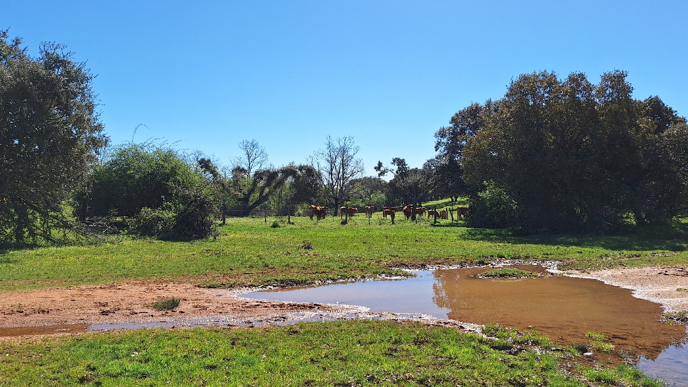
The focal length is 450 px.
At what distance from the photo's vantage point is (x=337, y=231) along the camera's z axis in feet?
97.1

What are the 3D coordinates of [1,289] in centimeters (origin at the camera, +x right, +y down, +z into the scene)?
(-995, 280, 1298)

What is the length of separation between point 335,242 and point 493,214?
48.8 feet

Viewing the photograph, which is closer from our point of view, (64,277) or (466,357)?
(466,357)

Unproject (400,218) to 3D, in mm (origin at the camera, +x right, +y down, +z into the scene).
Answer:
(5648, 2509, 45227)

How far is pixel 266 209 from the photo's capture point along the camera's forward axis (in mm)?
49010

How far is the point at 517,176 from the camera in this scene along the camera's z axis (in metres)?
29.6

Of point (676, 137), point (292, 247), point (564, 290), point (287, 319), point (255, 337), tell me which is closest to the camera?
point (255, 337)

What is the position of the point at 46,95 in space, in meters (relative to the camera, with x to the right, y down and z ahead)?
(-14.16, -4.65, 21.43)

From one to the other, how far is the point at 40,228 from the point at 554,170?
97.2 ft

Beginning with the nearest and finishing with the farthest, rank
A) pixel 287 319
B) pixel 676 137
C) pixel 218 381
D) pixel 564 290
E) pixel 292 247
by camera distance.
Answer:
pixel 218 381
pixel 287 319
pixel 564 290
pixel 292 247
pixel 676 137

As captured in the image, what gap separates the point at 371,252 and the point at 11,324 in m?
13.9

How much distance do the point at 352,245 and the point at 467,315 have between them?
1204 centimetres

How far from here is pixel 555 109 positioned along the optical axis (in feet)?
97.4

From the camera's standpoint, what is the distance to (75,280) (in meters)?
14.4

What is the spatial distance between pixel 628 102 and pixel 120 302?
3119 cm

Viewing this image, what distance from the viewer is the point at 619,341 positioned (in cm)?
886

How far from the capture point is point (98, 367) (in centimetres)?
687

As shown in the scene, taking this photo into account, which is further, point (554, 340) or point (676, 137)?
point (676, 137)

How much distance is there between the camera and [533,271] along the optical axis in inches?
669

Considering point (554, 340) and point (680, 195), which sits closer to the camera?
point (554, 340)

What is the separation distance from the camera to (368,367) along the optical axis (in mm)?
6947

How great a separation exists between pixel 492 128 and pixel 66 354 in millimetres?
30055
